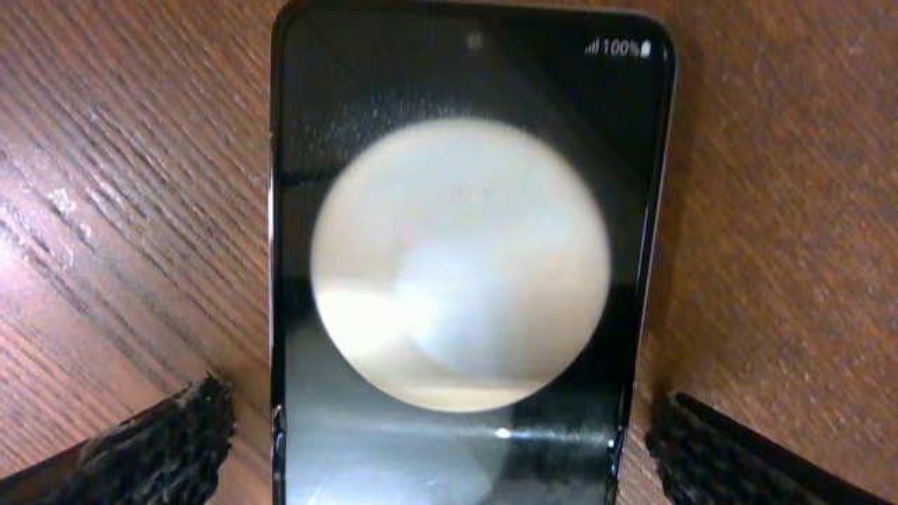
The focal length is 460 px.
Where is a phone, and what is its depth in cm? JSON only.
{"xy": [481, 105], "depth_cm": 8.0}
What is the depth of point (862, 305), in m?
0.093
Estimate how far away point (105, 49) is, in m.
0.088
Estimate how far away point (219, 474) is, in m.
0.101
